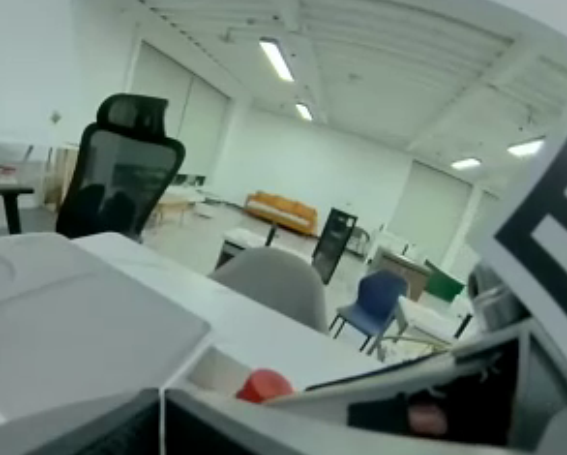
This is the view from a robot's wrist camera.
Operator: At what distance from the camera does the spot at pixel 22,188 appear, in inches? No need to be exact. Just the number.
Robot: 31
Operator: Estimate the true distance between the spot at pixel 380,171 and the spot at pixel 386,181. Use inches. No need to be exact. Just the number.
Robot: 8
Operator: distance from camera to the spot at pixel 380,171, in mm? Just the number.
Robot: 5773
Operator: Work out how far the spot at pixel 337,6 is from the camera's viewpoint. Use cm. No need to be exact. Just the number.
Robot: 240
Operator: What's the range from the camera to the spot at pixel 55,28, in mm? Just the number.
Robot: 1890
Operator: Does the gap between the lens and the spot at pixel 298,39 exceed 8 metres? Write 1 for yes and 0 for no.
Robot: 0
